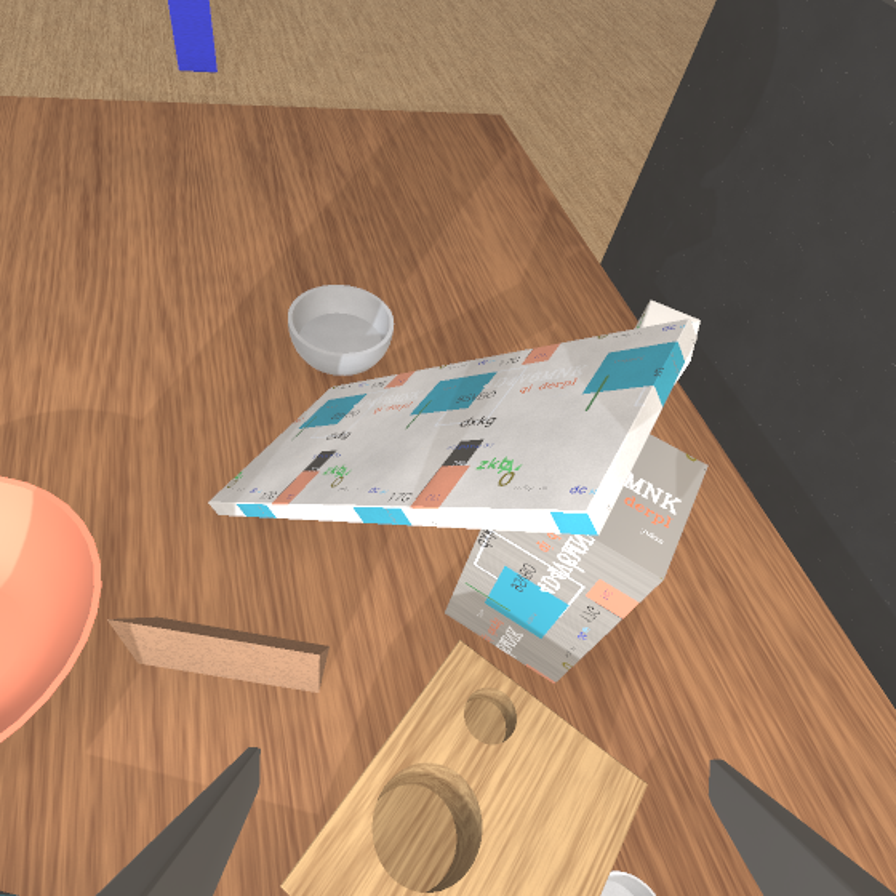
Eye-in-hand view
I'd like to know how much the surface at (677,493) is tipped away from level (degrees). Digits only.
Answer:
0
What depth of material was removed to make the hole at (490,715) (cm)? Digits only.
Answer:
1.8
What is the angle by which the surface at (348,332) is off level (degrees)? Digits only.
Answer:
0
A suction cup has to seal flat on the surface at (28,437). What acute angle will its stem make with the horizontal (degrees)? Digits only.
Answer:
90
